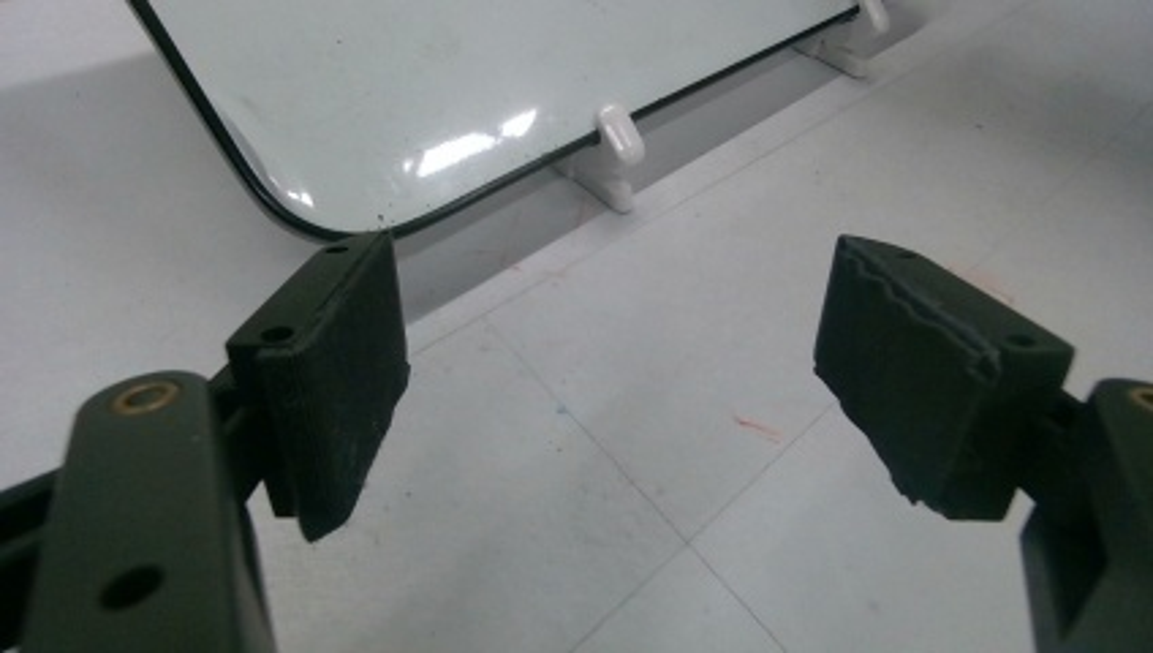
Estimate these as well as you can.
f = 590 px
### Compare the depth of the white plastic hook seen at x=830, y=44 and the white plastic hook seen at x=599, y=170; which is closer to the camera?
The white plastic hook seen at x=599, y=170 is nearer.

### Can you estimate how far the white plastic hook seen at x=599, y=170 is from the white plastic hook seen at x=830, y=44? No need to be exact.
The distance is about 169 mm.

